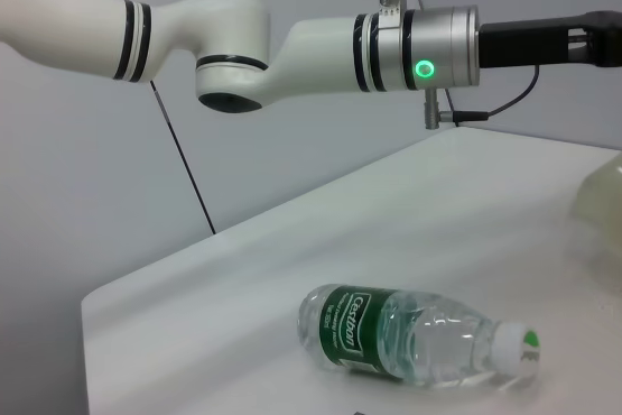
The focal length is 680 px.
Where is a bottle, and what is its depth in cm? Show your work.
Pixel: (416, 337)
Edges: (414, 383), (423, 293)
Size in the image = sqrt((423 - 414)**2 + (383 - 293)**2) = 90 px
Physical size ~ 6.0 cm
Distance from the camera = focal length * physical size / size in the image = 680 * 6.0 / 90 = 45.3 cm
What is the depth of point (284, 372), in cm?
55.2
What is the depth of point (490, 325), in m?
0.44
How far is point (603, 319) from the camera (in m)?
0.48
